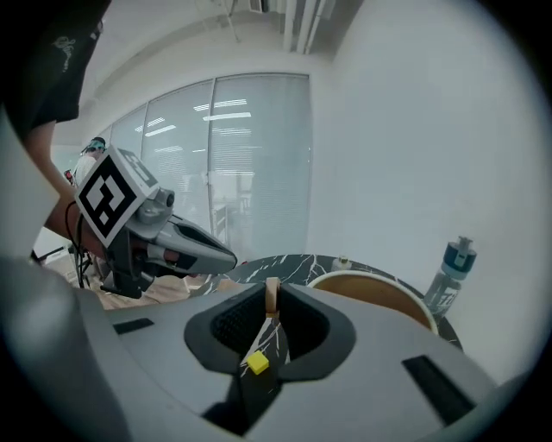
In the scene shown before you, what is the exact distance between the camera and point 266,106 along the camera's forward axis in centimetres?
115.0

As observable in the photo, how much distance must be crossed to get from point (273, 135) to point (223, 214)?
3.321 feet

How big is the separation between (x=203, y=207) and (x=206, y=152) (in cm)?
63.4

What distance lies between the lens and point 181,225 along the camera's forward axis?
0.15m

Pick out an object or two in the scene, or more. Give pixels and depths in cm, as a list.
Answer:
- block (272, 296): 9.9 cm

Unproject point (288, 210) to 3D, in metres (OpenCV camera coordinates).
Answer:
(0.140, -0.091, 1.415)

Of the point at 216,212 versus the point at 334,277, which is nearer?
the point at 334,277

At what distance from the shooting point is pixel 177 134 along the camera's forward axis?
1.21m

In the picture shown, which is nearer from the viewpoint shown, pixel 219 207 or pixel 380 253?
pixel 380 253

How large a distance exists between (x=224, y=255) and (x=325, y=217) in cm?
132.9

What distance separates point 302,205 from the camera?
4.566ft

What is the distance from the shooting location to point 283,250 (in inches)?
60.63

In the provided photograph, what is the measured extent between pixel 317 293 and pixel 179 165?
1837 mm

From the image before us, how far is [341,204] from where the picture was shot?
1077mm

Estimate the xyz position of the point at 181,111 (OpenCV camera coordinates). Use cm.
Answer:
(-118.1, -134.1, 114.3)

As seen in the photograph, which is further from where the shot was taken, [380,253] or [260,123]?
[260,123]

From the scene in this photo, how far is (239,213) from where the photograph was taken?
1.44m

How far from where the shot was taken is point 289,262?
560mm
